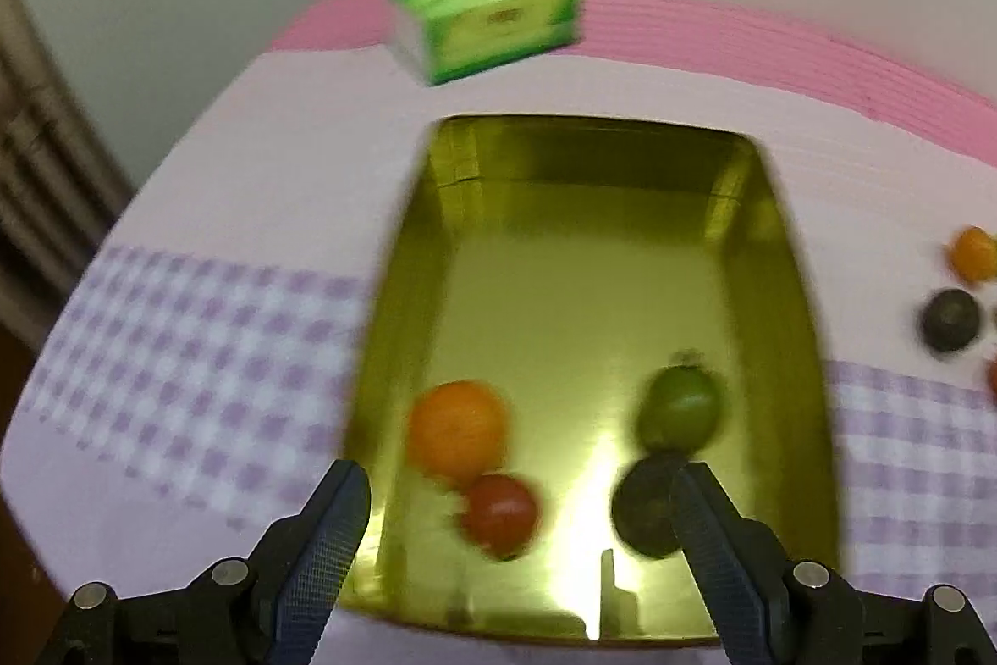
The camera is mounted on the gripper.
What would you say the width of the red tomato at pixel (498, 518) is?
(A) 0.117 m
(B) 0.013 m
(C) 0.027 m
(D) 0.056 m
(C) 0.027 m
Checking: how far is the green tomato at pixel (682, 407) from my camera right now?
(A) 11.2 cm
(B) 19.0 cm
(B) 19.0 cm
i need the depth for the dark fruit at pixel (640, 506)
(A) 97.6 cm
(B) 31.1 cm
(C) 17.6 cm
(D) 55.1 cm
(C) 17.6 cm
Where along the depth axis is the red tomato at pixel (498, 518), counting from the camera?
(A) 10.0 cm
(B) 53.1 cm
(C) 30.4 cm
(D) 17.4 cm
(D) 17.4 cm
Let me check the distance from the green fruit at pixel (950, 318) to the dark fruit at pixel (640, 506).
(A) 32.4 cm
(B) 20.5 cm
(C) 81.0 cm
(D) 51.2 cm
(B) 20.5 cm
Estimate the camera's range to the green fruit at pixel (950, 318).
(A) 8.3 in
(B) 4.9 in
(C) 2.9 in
(A) 8.3 in
